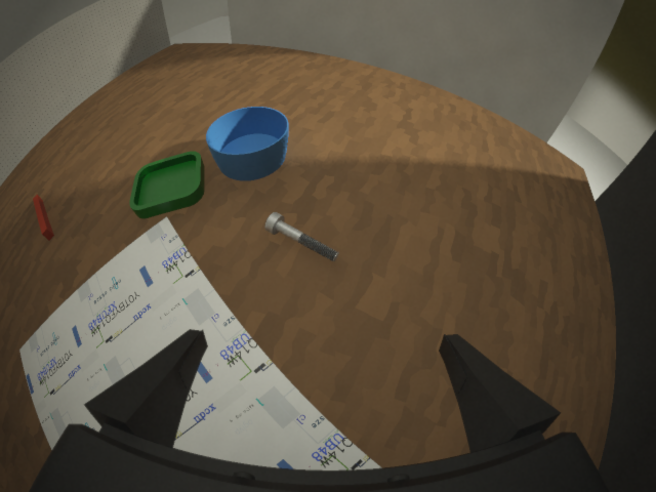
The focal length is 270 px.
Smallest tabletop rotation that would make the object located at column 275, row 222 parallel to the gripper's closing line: 30 degrees
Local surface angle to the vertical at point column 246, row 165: 6 degrees
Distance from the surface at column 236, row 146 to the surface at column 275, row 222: 0.111 metres
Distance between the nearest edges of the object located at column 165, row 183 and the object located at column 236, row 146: 0.012 metres
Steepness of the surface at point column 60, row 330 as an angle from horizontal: 0 degrees
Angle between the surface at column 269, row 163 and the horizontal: 82 degrees
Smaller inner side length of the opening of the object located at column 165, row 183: 0.050 metres
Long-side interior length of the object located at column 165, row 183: 0.060 metres
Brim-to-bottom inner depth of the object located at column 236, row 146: 0.030 metres
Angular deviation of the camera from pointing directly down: 31 degrees
